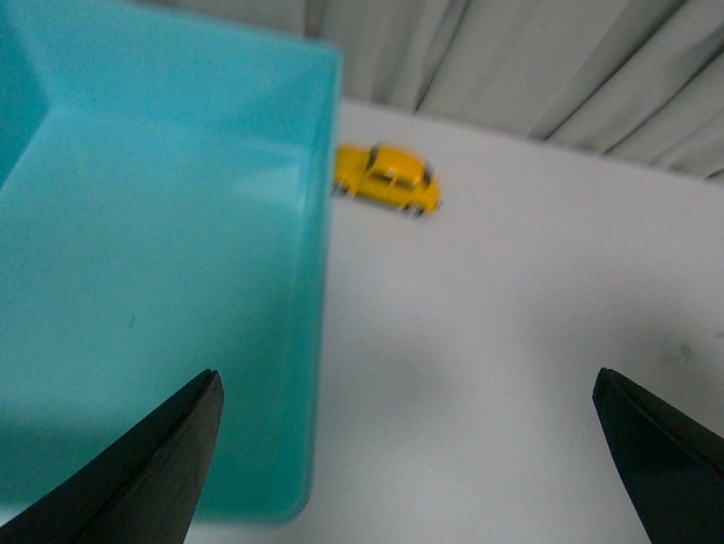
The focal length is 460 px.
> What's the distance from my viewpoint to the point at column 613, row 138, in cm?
Approximately 51.0 centimeters.
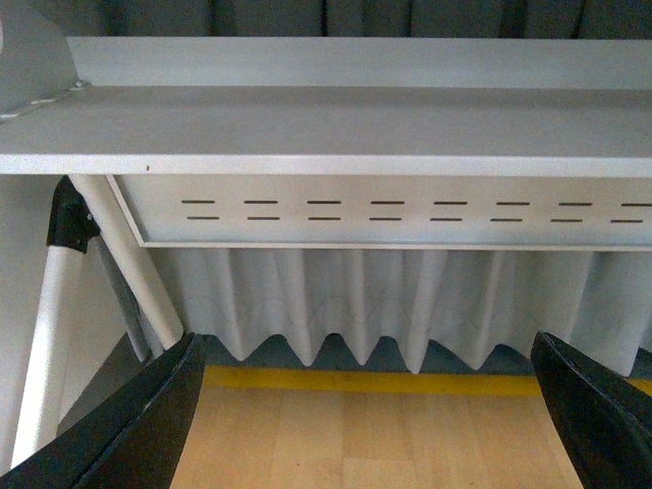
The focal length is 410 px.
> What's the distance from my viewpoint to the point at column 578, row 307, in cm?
Approximately 64.3 centimeters.
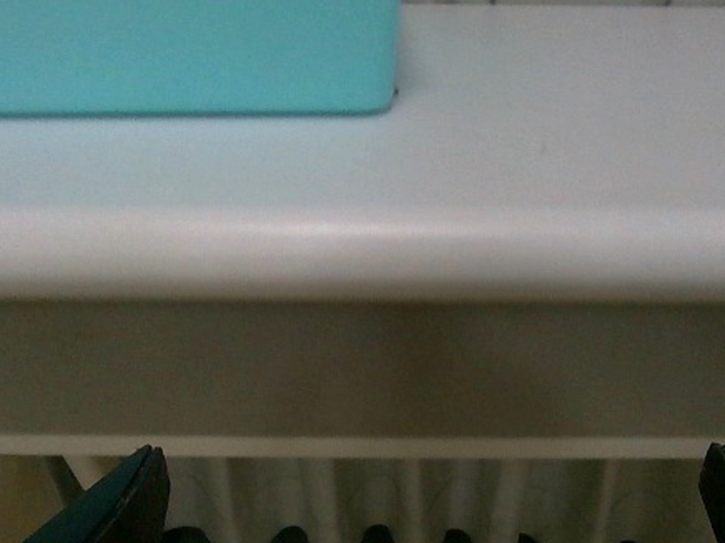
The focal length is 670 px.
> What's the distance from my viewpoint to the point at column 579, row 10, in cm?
Approximately 57.1 centimeters.
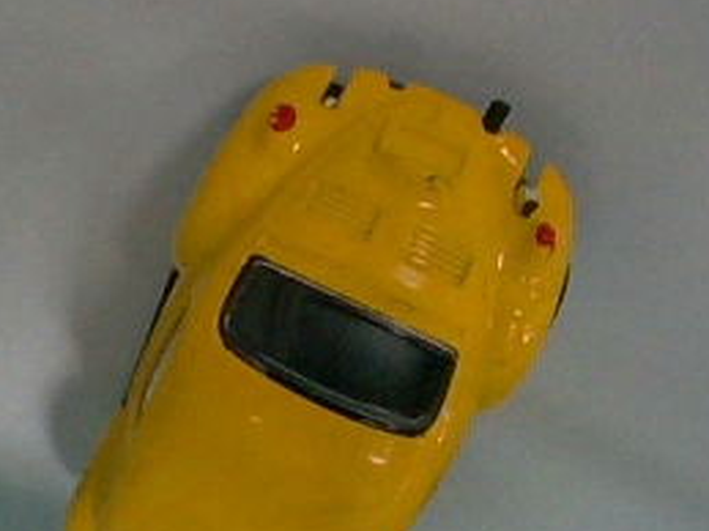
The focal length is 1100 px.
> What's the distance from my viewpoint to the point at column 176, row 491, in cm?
Approximately 14.1 centimeters.
